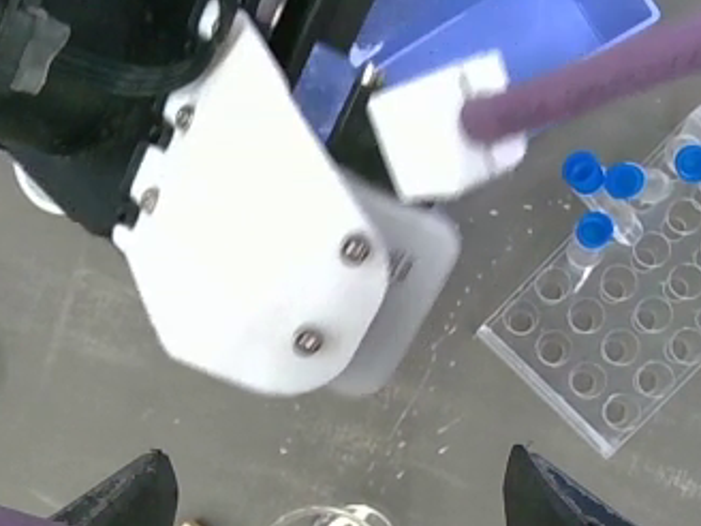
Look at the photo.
more distant of the spot at pixel <603, 219> / the spot at pixel <665, 360>:
spot at pixel <665, 360>
more distant of the spot at pixel <144, 482> / the spot at pixel <244, 133>:
spot at pixel <244, 133>
more distant of the spot at pixel <146, 264> / the spot at pixel <73, 394>:
spot at pixel <73, 394>
camera depth of the spot at pixel <516, 432> (centimeters):
37.4
Euclidean distance the spot at pixel <146, 264> to the spot at pixel <665, 360> (centimeters):
26.5
